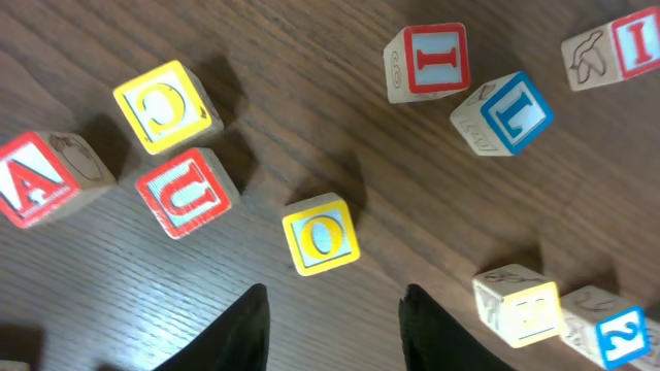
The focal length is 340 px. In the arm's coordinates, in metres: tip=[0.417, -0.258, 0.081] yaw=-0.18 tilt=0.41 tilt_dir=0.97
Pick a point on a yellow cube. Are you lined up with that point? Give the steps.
Yellow cube: at (320, 231)
Going straight down, the gripper lands at: (307, 250)
Error right in the picture ≈ 0.005 m
Error up in the picture ≈ 0.009 m
Picture right, in the arm's axes = (cos(yaw), sin(yaw)) = (cos(-0.18), sin(-0.18)) = (0.984, -0.179)
Picture up, in the arm's axes = (-sin(yaw), cos(yaw)) = (0.179, 0.984)
Move = error right × picture right + error up × picture up = 0.005 × (0.984, -0.179) + 0.009 × (0.179, 0.984) = (0.007, 0.008) m
New position = tip + move = (0.417, -0.258) + (0.007, 0.008) = (0.424, -0.250) m
Distance to move = √(0.007² + 0.008²) = 0.011 m
Lined up (within 0.02 m)? 0.011 < 0.02, so yes
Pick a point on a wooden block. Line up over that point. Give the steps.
Wooden block: at (163, 101)
Going straight down, the gripper lands at: (307, 250)
Error right in the picture ≈ -0.059 m
Error up in the picture ≈ 0.064 m
Picture right, in the arm's axes = (cos(yaw), sin(yaw)) = (cos(-0.18), sin(-0.18)) = (0.984, -0.179)
Picture up, in the arm's axes = (-sin(yaw), cos(yaw)) = (0.179, 0.984)
Move = error right × picture right + error up × picture up = -0.059 × (0.984, -0.179) + 0.064 × (0.179, 0.984) = (-0.047, 0.074) m
New position = tip + move = (0.417, -0.258) + (-0.047, 0.074) = (0.370, -0.184) m
Distance to move = √((-0.047)² + 0.074²) = 0.088 m
Lined up to begin with (within 0.02 m)? 0.088 ≥ 0.02, so no
